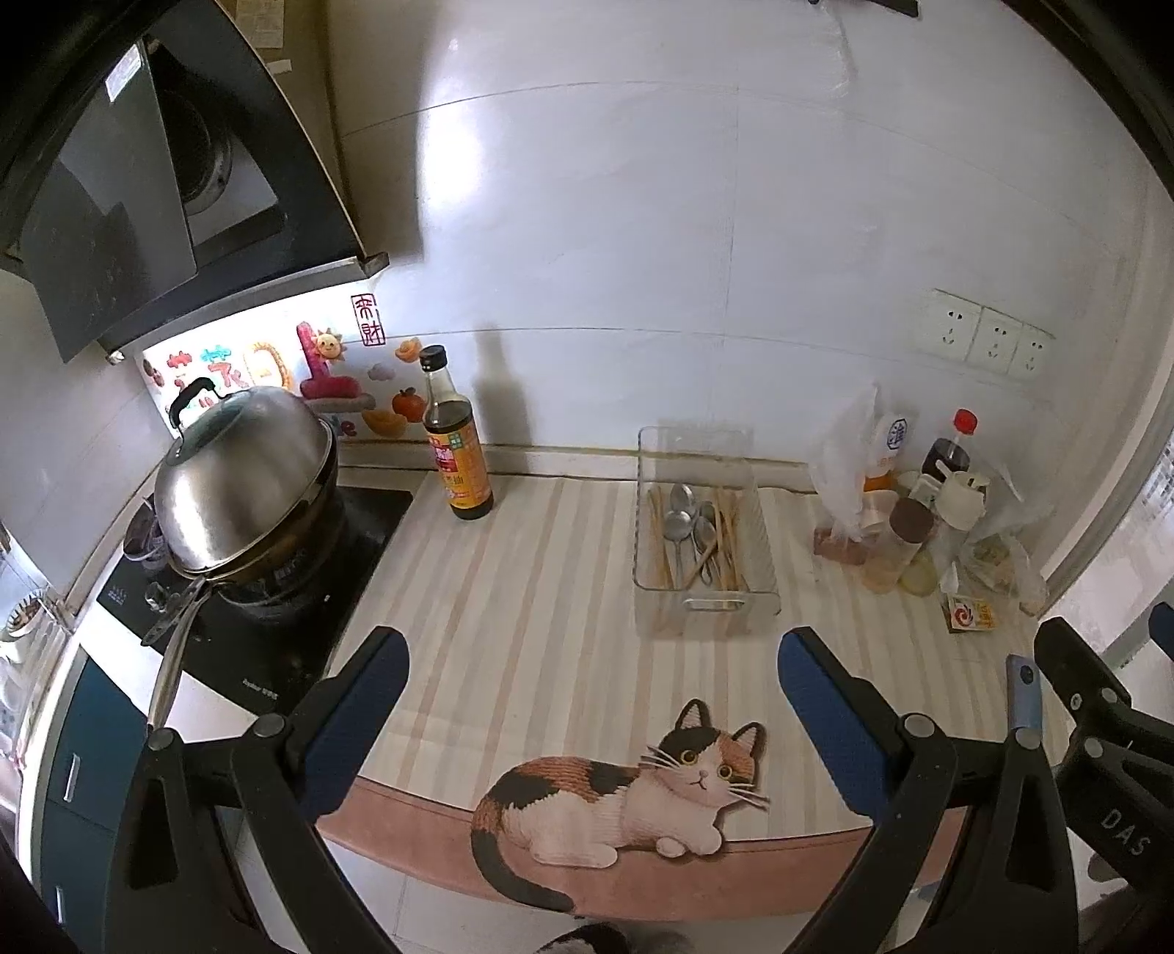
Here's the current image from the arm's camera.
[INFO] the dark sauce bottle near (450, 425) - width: 6 centimetres
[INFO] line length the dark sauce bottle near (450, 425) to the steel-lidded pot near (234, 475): 26 centimetres
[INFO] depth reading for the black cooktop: 41 centimetres
